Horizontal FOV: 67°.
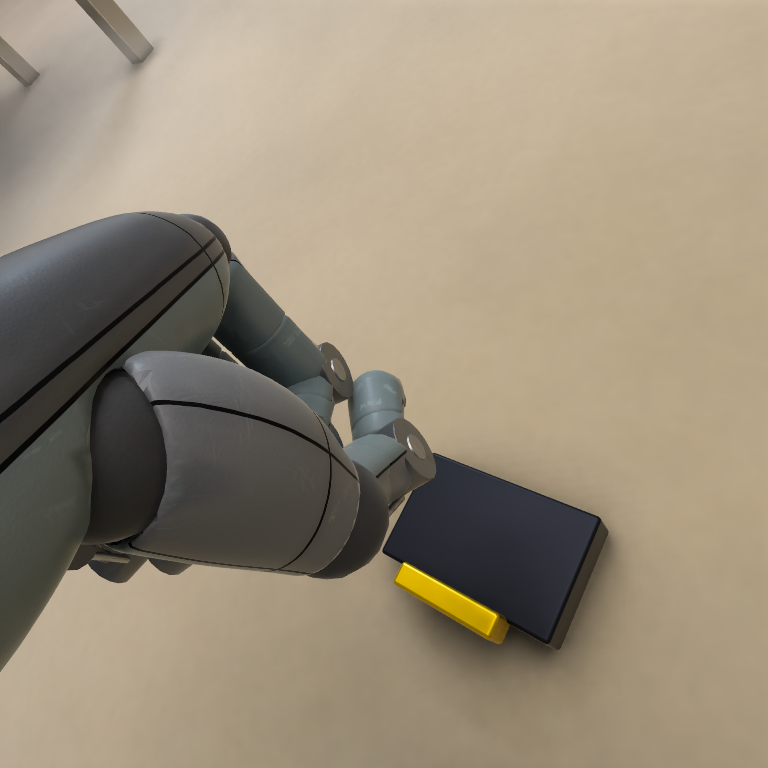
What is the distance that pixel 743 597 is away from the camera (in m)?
0.24

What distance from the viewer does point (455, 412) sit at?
34.9cm

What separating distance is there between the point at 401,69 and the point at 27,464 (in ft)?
1.95

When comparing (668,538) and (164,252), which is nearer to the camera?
(164,252)

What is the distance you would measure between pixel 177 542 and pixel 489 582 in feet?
0.68

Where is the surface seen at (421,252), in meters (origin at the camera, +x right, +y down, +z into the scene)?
(0.028, -0.097, 0.430)

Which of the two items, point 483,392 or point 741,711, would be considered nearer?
point 741,711

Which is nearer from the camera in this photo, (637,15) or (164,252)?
(164,252)

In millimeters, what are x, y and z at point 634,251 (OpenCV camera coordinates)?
(147, -78, 344)

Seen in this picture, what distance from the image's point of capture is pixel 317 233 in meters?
0.50

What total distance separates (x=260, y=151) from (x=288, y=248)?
0.18 m

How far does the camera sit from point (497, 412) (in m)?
0.34

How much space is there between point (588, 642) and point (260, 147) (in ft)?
1.87

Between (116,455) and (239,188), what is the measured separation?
22.92 inches

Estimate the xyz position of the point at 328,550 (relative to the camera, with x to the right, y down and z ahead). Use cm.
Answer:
(-1.1, 3.3, 11.4)

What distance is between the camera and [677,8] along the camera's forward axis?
1.394 ft

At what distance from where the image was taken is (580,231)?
1.213 feet

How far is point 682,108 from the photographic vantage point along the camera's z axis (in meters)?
0.38

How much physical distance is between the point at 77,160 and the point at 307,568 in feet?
3.22

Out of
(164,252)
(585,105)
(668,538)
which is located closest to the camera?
(164,252)

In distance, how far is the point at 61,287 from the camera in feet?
0.28

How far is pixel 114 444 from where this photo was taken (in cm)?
8.0

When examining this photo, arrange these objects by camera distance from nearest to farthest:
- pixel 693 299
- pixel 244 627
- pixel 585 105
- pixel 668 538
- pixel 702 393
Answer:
pixel 668 538 → pixel 702 393 → pixel 693 299 → pixel 244 627 → pixel 585 105
